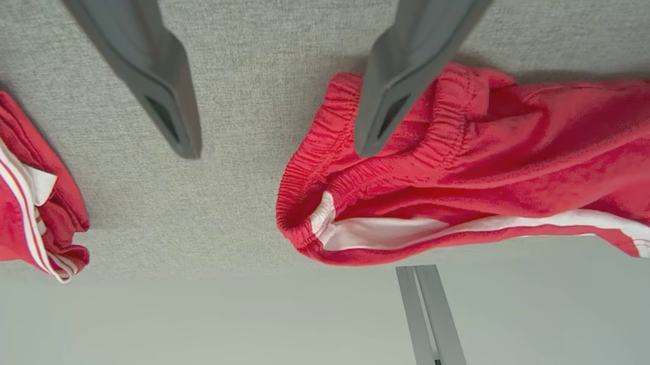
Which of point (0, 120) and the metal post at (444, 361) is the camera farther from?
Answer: The metal post at (444, 361).
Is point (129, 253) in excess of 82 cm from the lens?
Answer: no
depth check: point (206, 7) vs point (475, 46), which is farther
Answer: Point (475, 46) is further.
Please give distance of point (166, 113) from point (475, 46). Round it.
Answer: Approximately 16 cm.
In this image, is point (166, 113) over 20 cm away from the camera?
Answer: no
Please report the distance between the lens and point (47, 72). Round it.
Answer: 17 cm from the camera.
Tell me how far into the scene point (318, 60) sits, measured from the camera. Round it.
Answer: Its depth is about 18 cm.
